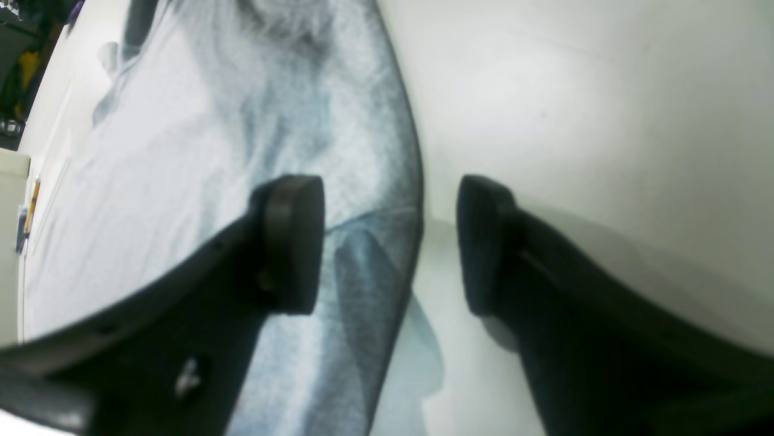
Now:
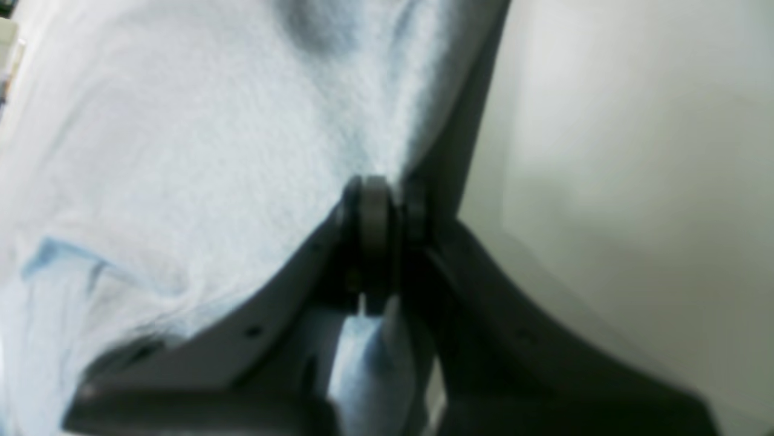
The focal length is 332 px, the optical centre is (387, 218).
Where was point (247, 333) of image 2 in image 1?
on the gripper
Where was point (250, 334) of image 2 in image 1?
on the gripper
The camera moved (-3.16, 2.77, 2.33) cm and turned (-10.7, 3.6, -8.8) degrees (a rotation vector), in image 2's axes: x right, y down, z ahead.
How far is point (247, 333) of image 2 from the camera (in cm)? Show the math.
Match in image 1: it moves with the camera, so can't triangulate
Depth by eye ≈ 5.8 cm
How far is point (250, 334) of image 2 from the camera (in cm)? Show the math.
Match in image 1: it moves with the camera, so can't triangulate
Depth by eye ≈ 5.8 cm
